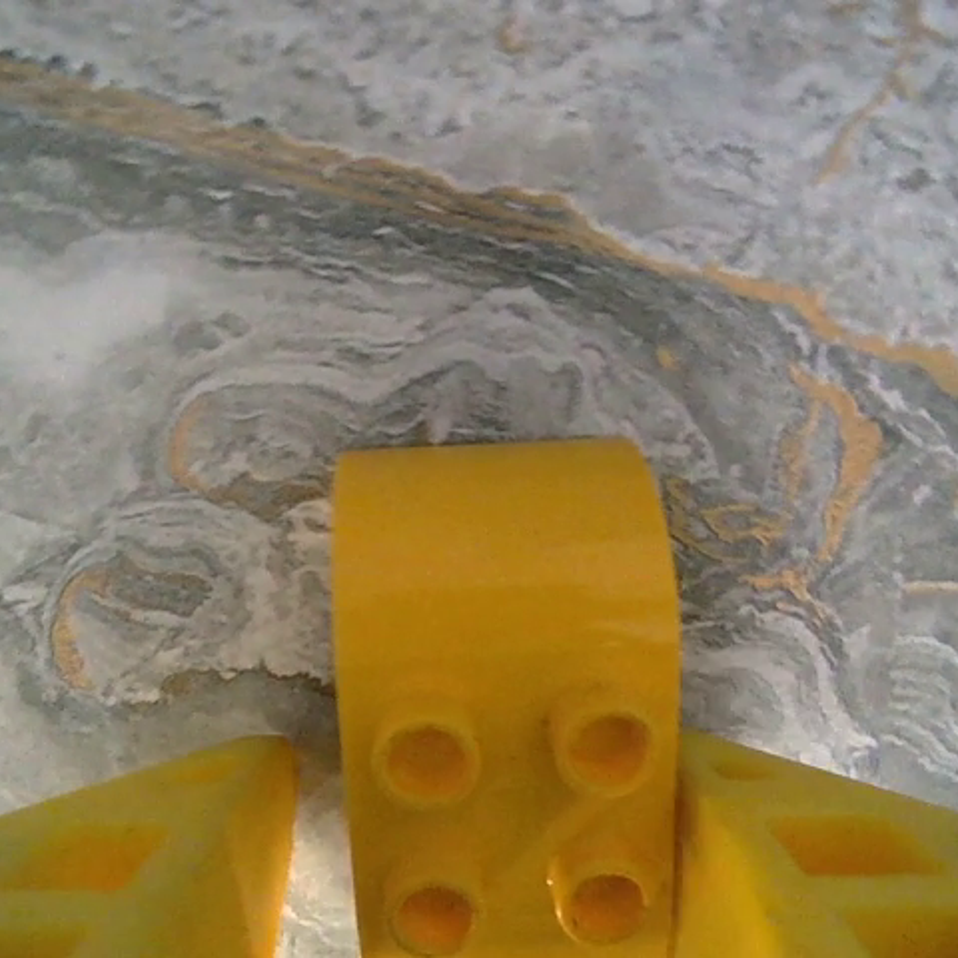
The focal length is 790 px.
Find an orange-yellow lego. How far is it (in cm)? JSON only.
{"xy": [507, 597], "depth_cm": 7.1}
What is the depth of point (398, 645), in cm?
7.0
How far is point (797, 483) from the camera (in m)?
0.089
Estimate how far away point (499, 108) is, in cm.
7.9
